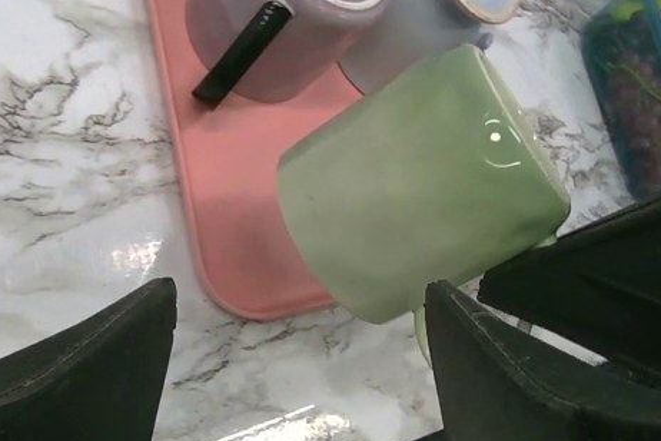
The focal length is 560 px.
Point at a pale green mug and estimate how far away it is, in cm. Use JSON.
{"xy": [428, 182], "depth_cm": 18.7}
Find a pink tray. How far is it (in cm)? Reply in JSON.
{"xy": [228, 149], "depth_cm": 31.3}
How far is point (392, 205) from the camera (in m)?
0.194
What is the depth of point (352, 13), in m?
0.270
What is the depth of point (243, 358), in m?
0.293
